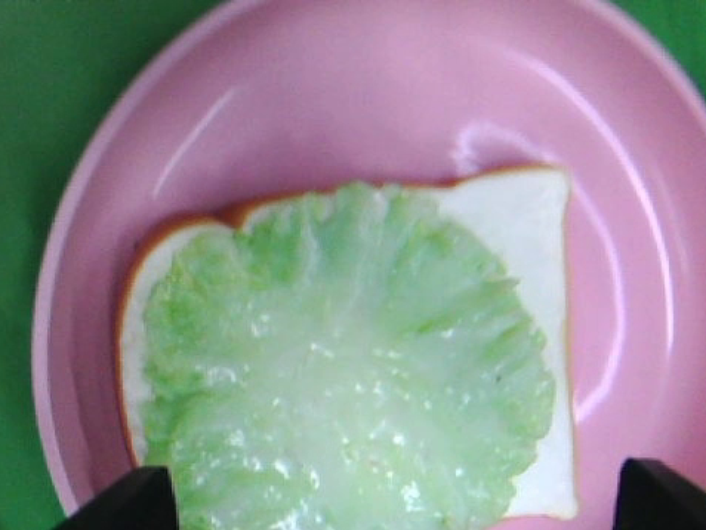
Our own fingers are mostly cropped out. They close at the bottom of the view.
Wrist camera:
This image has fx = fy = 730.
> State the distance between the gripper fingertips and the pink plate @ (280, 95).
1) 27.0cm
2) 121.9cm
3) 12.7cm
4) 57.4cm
3
